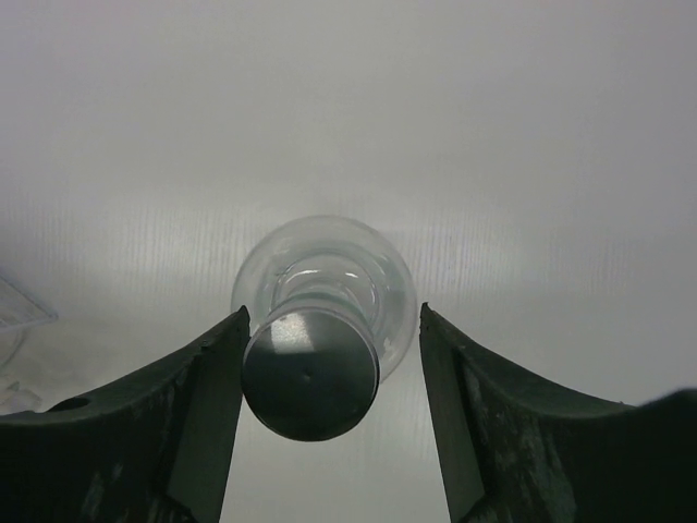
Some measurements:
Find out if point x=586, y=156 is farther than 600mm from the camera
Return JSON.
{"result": false}
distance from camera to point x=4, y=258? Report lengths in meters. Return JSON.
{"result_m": 0.330}
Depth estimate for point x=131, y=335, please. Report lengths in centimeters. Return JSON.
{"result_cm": 33.5}
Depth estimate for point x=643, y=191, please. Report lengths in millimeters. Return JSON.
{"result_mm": 348}
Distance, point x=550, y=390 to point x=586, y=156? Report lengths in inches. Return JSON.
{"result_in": 12.9}
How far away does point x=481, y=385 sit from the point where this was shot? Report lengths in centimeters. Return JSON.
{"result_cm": 8.4}
